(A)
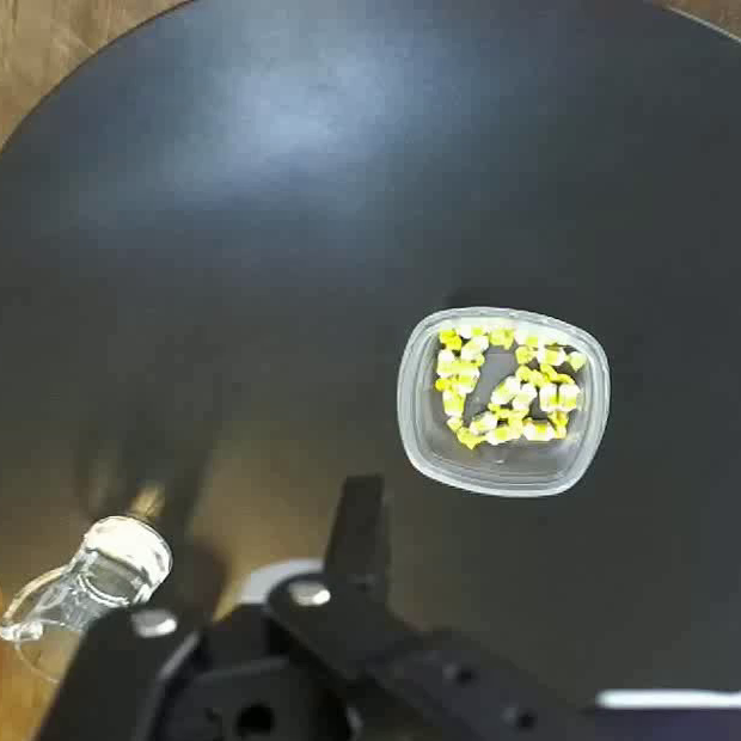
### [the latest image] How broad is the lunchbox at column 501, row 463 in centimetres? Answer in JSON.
{"result_cm": 17.8}

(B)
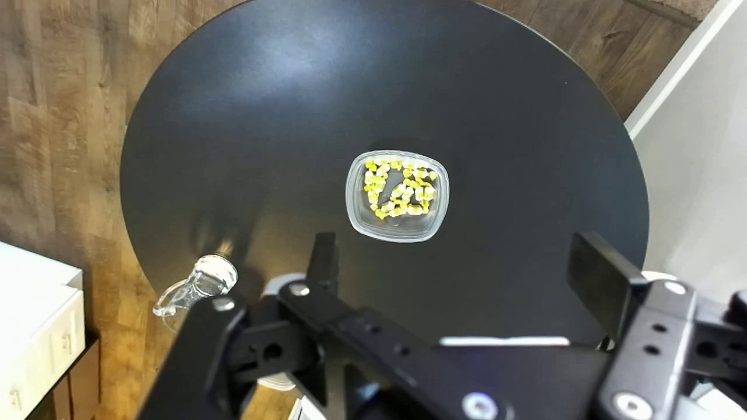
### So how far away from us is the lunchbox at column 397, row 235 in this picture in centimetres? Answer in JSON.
{"result_cm": 79.5}

